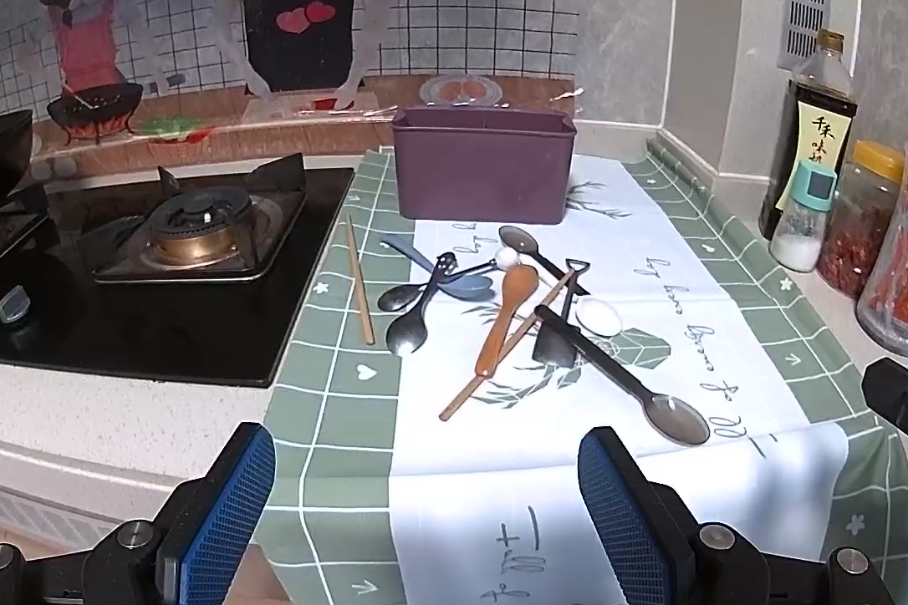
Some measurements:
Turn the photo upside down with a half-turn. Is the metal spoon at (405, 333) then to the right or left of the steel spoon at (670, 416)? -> Right.
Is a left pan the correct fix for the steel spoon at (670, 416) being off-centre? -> No.
